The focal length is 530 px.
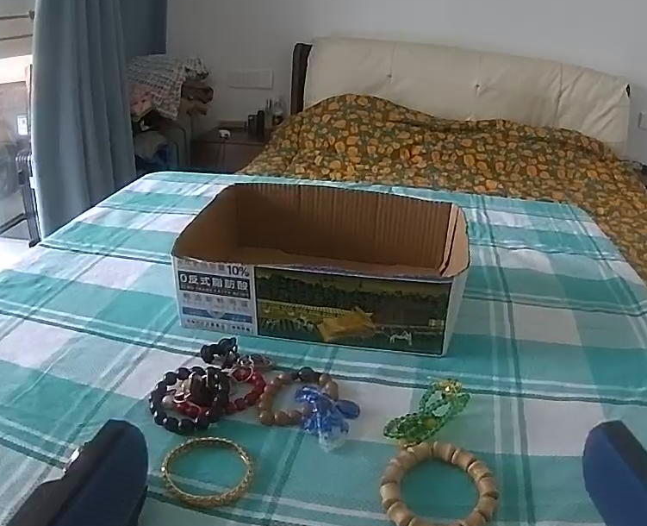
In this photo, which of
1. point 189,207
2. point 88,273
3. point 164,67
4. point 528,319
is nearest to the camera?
point 528,319

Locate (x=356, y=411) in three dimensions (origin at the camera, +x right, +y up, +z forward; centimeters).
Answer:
(2.6, -12.3, 42.6)

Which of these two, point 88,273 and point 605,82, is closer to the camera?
point 88,273

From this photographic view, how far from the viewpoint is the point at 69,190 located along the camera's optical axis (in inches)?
77.49

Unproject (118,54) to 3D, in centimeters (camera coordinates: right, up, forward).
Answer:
(-89.1, 88.5, 203.0)

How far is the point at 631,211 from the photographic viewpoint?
5.918 ft

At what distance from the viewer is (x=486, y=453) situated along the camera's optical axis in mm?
382

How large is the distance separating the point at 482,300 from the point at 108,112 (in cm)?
193.1

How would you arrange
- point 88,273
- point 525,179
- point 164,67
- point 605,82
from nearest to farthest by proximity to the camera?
point 88,273 < point 525,179 < point 605,82 < point 164,67

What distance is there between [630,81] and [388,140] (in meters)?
1.409

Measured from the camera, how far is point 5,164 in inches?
89.73

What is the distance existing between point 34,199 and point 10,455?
1.969 m

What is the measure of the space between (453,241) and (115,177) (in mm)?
1900

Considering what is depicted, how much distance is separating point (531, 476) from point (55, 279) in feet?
1.919

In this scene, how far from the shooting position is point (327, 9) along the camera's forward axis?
2.553 metres

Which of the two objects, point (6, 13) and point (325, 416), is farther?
point (6, 13)

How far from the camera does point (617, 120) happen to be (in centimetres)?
234.0

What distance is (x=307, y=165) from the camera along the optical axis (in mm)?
2180

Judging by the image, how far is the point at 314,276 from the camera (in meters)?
0.487

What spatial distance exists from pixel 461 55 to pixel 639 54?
100.4 centimetres

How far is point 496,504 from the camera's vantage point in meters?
0.325

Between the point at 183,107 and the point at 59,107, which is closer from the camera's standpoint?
the point at 59,107

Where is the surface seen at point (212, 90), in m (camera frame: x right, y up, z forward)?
(-0.619, 0.940, 2.764)
